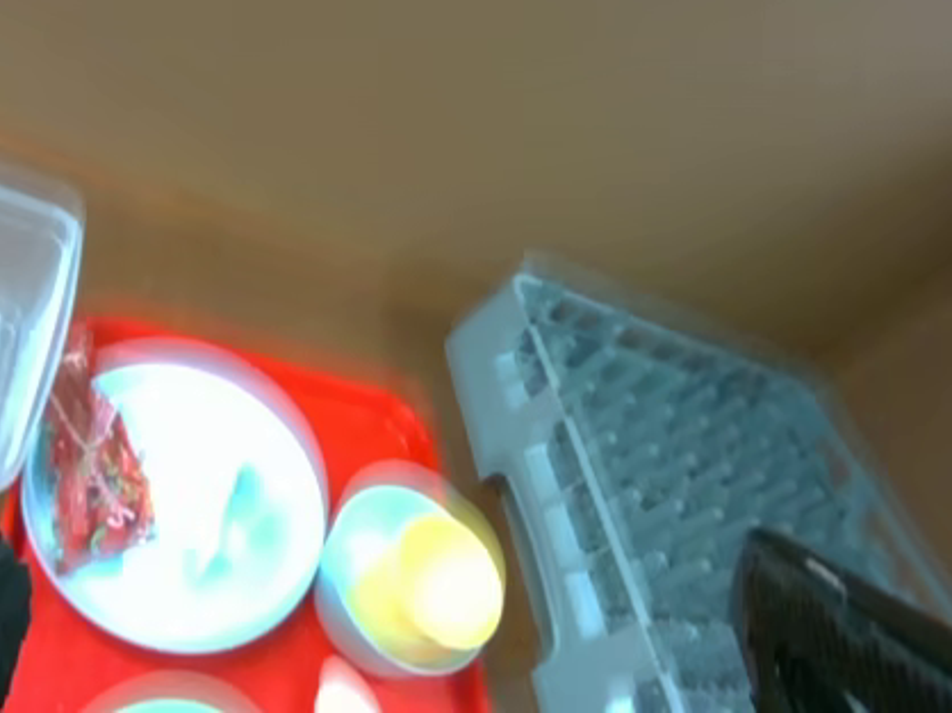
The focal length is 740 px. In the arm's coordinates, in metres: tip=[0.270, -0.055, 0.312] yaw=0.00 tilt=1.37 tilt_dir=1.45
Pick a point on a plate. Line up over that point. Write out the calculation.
Plate: at (219, 431)
Going straight down, the gripper lands: below the image
Offset right in the image ≈ 0.062 m
Offset up in the image ≈ 0.279 m
Image right, in the arm's axes = (cos(yaw), sin(yaw)) = (cos(0.00), sin(0.00)) = (1.000, 0.000)
Image up, in the arm's axes = (-sin(yaw), cos(yaw)) = (0.000, 1.000)
Move = offset right · image right + offset up · image up = 0.062 · (1.000, 0.000) + 0.279 · (0.000, 1.000) = (0.062, 0.279) m
Target = tip + move = (0.270, -0.055) + (0.062, 0.279) = (0.332, 0.224) m
Distance to move = √(0.062² + 0.279²) = 0.286 m
Lined up before moving (within 0.02 m)? 0.286 ≥ 0.02, so no
